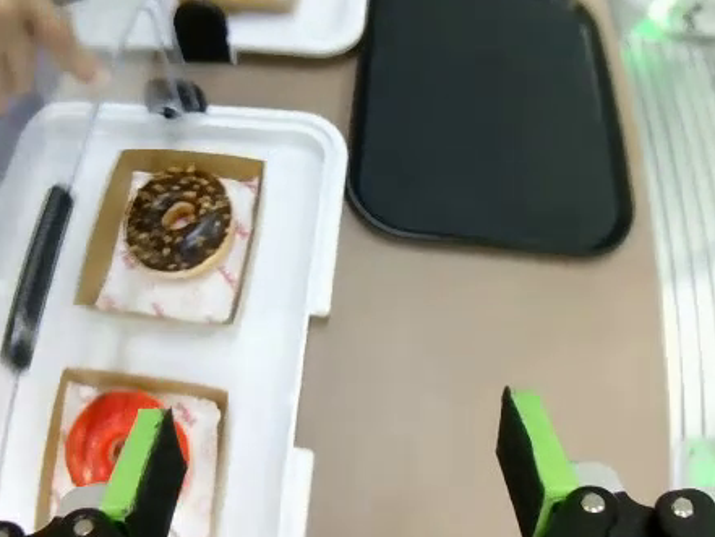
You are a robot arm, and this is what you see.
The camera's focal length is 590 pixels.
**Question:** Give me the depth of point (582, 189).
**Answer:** 51.8 centimetres

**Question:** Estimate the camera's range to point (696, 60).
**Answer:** 76.5 centimetres

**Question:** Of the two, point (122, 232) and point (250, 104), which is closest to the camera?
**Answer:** point (122, 232)

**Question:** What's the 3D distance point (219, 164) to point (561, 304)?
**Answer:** 31.1 centimetres

